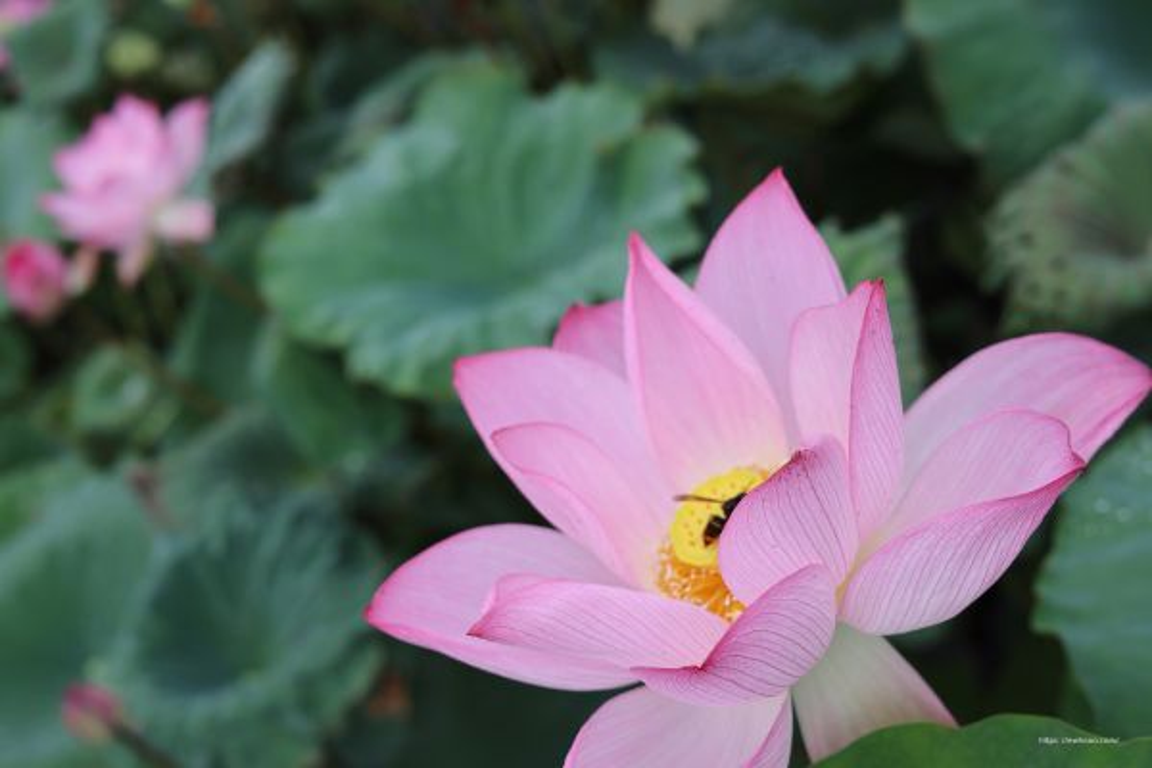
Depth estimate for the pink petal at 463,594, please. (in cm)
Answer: Somewhere near 54.7cm.
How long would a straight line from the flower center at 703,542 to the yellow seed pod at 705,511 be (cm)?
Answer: I get 1.2cm.
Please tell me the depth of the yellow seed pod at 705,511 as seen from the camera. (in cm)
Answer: Looks like 57.6cm.
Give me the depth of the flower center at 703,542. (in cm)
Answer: Close to 56.7cm.
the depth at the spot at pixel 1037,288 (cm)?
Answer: Maybe 76.6cm.
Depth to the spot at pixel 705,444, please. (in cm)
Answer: That's 58.0cm.
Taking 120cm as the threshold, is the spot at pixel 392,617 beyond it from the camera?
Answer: no
